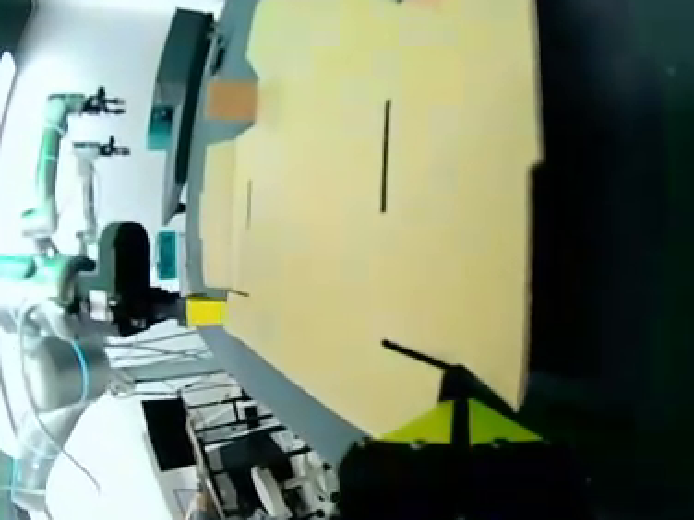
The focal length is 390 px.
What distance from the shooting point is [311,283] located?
0.655 ft

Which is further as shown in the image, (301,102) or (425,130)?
(301,102)

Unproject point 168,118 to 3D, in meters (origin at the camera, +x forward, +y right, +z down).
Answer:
(1.979, -1.084, -0.779)

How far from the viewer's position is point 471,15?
3.88 inches

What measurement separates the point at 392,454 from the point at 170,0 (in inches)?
151.30

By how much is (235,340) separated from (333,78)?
0.938ft

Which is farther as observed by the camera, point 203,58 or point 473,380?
point 203,58

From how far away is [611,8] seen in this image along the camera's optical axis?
0.207 feet

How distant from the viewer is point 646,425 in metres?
0.061

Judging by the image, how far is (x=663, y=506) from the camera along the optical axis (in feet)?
0.177

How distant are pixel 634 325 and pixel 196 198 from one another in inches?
25.04

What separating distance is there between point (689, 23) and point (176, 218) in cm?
301.9

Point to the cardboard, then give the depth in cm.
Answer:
(373, 133), 14.8 cm

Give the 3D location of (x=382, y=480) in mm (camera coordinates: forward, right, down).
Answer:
(65, 4, 42)

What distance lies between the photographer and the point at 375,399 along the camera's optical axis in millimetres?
148

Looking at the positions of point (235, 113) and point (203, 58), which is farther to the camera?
point (203, 58)

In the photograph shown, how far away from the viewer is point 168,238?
8.603 feet

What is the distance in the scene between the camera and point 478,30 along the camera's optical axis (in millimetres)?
96
